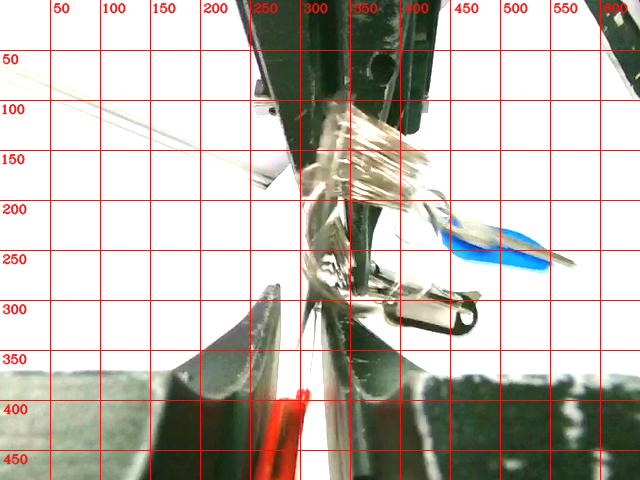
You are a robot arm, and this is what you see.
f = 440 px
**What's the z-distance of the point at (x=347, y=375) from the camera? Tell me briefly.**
Approximately 7.6 centimeters.

